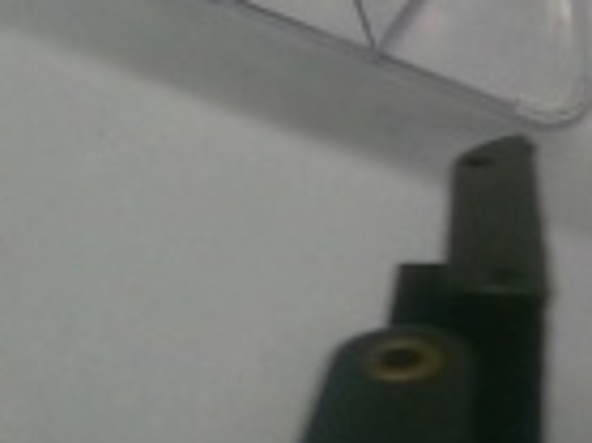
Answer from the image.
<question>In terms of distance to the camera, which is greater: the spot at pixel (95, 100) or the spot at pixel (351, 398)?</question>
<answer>spot at pixel (95, 100)</answer>
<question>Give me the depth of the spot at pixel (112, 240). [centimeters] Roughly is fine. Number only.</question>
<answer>18</answer>
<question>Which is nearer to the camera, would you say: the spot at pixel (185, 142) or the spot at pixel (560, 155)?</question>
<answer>spot at pixel (560, 155)</answer>
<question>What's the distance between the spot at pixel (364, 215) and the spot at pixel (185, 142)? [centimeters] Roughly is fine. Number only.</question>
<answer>4</answer>
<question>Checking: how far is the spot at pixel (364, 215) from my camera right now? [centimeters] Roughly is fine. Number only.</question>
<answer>17</answer>
